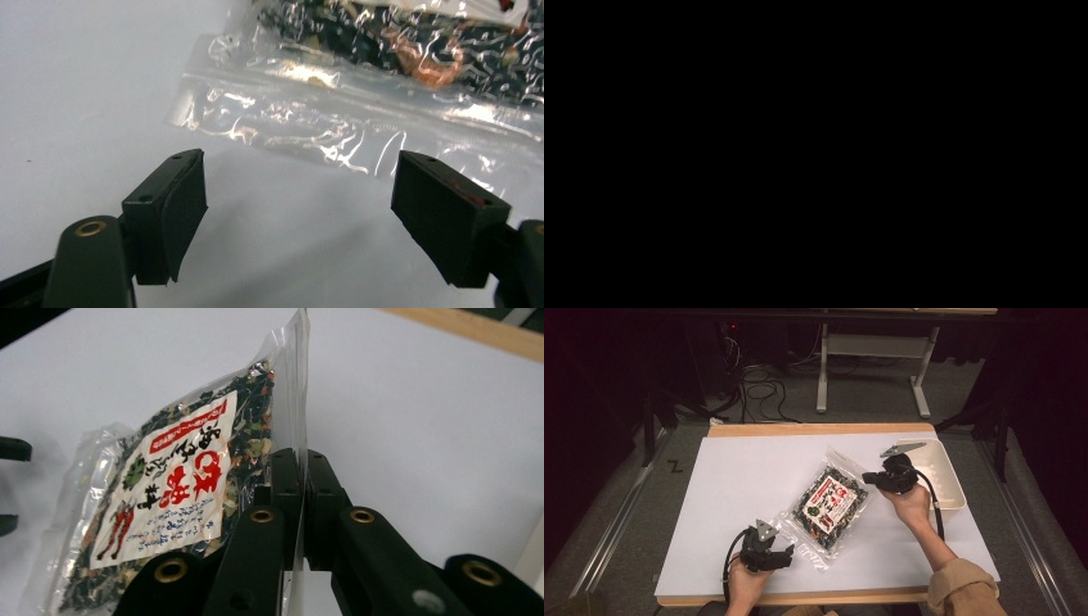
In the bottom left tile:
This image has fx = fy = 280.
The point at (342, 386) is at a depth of 0.276 meters.
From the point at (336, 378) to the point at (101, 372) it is 0.281 meters.
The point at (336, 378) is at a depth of 0.283 meters.
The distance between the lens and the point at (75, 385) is 0.332 meters.
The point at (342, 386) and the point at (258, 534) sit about 0.241 meters from each other.
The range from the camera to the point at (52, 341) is 0.383 meters.
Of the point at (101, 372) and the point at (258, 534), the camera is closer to the point at (258, 534).
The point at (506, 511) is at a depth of 0.200 meters.
